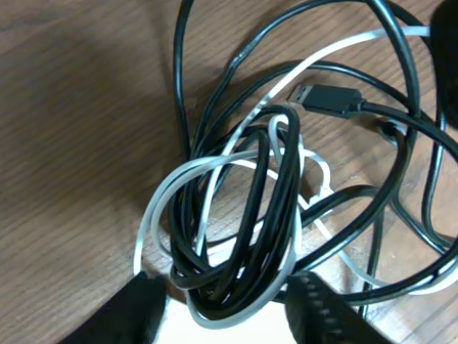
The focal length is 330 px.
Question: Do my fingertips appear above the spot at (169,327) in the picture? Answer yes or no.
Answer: Yes

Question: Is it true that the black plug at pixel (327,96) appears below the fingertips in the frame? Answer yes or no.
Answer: No

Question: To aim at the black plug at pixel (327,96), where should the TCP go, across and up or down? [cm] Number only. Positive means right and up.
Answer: (+5.4, +3.1)

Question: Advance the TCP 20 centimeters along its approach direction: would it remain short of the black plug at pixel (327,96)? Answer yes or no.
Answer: No

